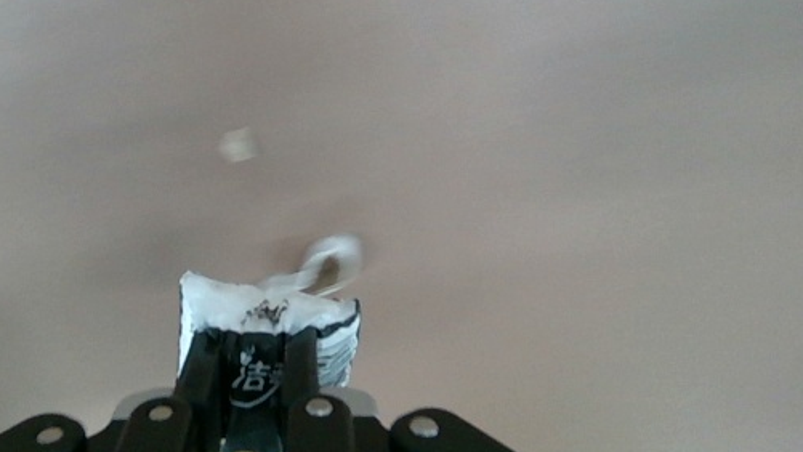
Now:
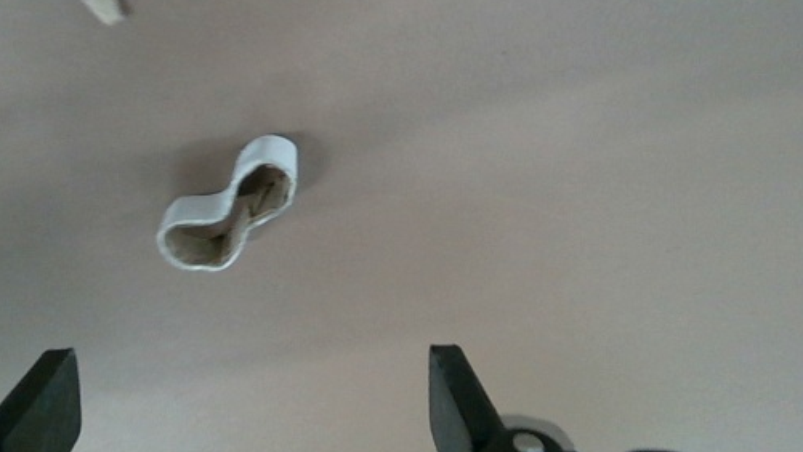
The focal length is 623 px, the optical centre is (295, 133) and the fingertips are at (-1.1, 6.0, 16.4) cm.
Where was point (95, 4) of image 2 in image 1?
[227, 150]
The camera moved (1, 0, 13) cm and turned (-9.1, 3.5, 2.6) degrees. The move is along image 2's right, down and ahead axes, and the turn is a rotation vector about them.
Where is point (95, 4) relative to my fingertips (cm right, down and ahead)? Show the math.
Same point in image 1: (227, 150)
Lens distortion: small
With the camera's turn undone = (227, 150) rotated by (9.1, -3.5, -2.6) degrees = (186, 54)
Parallax in x = 186 - 95 = 91 px
Pixels from centre = 186 - 295 = -109 px
Depth = (focal length · move right - pixels from centre · move ahead) / parallax = (623 · 1 - (-109) · 13) / 91 = (623 - (-1417)) / 91 = 2040 / 91 = 22.4 cm
Right of the camera = (x - centre x) · depth / focal length = (95 - 295) · 22.4 / 623 = -7.2 cm
Down from the camera = (y - centre y) · depth / focal length = (4 - 133) · 22.4 / 623 = -4.6 cm
Offset = (right, down, depth) - fingertips = (-7.2, -4.6, 22.4) - (-1.1, 6.0, 16.4) = (-6.1, -10.6, 6.0) cm
Between the fingers? no
